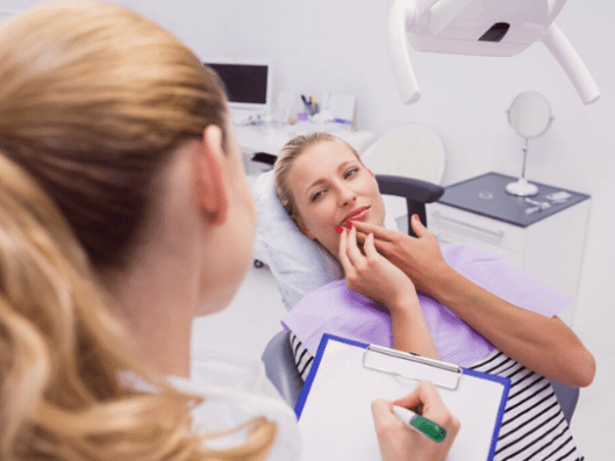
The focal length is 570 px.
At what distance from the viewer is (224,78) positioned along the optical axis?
11.5 ft

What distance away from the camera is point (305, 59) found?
11.0 feet

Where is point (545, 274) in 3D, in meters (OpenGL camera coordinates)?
(0.97, -0.18, -2.27)

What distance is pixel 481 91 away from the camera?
2567mm

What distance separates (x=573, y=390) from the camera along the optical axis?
1278 mm

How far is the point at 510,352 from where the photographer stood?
1081 mm

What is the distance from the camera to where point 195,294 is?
0.49 metres

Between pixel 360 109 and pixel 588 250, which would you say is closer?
pixel 588 250

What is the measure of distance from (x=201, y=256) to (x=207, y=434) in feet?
0.47

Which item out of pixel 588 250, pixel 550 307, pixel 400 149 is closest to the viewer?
pixel 550 307

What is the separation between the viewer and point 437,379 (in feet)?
3.03

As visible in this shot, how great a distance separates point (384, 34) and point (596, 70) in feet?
3.44

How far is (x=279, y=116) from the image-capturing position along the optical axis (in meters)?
3.46

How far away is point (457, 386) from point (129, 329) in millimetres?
626

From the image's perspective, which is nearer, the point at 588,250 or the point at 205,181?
the point at 205,181

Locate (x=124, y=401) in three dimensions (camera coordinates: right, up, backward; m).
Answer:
(-0.13, -0.12, -0.40)

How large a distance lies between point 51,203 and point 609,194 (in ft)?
7.74

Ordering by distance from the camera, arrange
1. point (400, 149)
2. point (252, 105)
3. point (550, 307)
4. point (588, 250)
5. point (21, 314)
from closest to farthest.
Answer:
point (21, 314)
point (550, 307)
point (588, 250)
point (400, 149)
point (252, 105)

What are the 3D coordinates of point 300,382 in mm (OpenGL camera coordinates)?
(-14, -314, -1169)

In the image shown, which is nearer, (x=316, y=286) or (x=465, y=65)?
(x=316, y=286)

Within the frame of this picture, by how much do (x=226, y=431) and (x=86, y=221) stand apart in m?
0.20

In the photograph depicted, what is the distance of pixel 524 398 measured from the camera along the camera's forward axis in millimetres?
1059

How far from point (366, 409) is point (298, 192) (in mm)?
561
